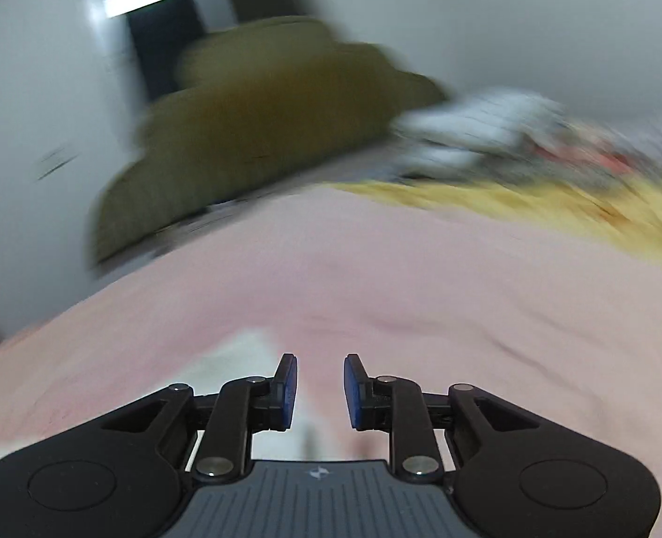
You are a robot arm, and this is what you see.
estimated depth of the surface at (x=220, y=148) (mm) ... 1449
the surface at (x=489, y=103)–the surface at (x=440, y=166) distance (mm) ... 304
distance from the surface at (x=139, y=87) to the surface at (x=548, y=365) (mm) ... 1745
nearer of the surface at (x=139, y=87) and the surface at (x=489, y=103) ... surface at (x=489, y=103)
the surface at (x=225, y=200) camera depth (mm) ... 1519
